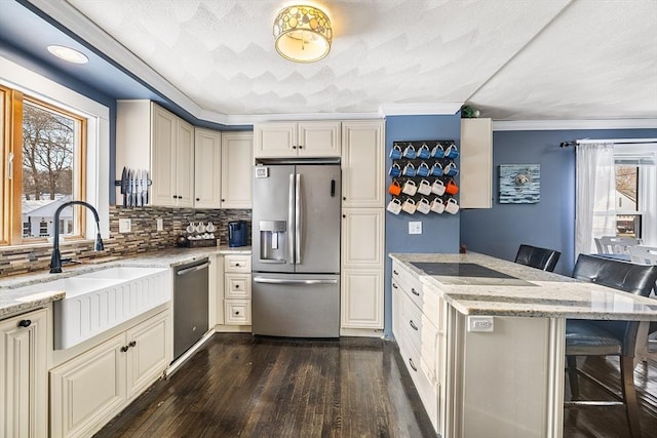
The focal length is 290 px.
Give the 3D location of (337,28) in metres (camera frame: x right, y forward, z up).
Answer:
(0.05, 1.60, 1.06)

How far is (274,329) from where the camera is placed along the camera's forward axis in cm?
282

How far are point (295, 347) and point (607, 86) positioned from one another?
3463 mm

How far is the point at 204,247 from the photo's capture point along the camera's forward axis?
10.3 feet

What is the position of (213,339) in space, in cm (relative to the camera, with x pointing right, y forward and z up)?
(-115, 287, -120)

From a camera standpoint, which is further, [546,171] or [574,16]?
[546,171]

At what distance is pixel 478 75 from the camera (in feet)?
6.99

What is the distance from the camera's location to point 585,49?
1.81 meters

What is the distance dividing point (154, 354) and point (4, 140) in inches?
62.6

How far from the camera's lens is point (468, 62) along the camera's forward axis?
1945mm

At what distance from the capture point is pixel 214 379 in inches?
84.8

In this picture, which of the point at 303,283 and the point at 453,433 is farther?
the point at 303,283

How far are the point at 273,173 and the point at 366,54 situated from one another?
4.46 feet

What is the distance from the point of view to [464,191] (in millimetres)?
2762

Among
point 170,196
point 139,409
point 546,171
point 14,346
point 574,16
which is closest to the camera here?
point 14,346

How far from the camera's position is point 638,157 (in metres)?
3.11

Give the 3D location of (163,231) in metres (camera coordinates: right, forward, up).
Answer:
(-1.72, 3.02, -0.13)

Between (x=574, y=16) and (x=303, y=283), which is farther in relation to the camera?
(x=303, y=283)

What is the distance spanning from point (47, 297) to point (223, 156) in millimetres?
2255

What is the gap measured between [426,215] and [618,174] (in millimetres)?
2327

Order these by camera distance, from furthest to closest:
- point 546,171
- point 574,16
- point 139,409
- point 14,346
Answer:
1. point 546,171
2. point 139,409
3. point 574,16
4. point 14,346

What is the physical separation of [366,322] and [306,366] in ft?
2.55

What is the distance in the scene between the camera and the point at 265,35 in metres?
1.70
